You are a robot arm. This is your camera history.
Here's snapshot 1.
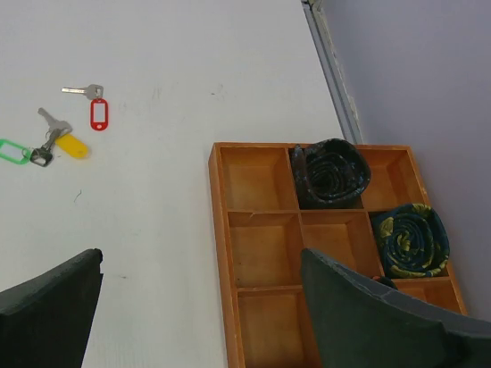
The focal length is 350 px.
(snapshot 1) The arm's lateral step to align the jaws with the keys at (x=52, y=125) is 18.7 centimeters left.
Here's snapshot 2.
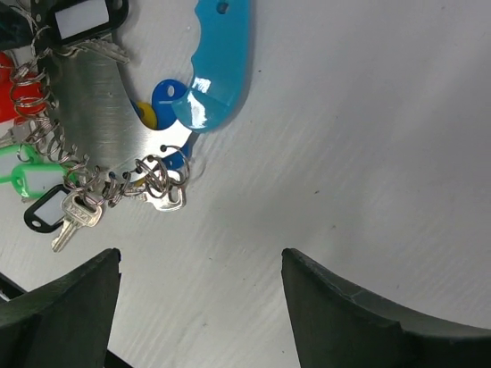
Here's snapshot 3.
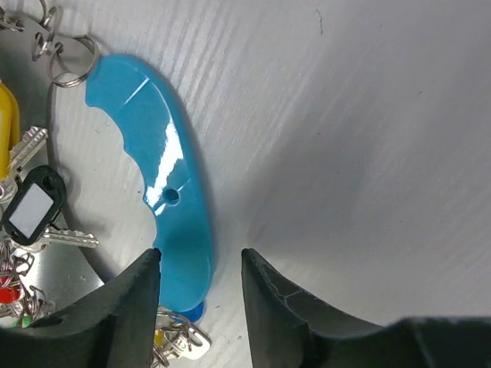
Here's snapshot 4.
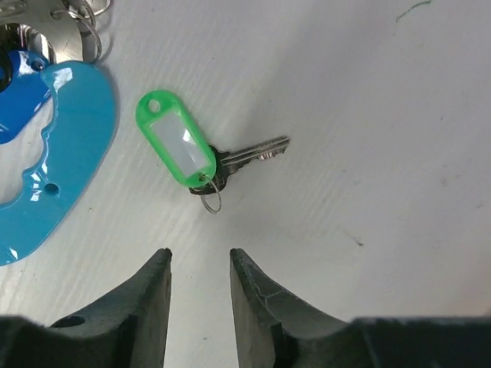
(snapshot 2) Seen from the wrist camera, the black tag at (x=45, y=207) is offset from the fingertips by 10.2 centimeters left.
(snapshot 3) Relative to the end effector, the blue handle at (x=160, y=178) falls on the left.
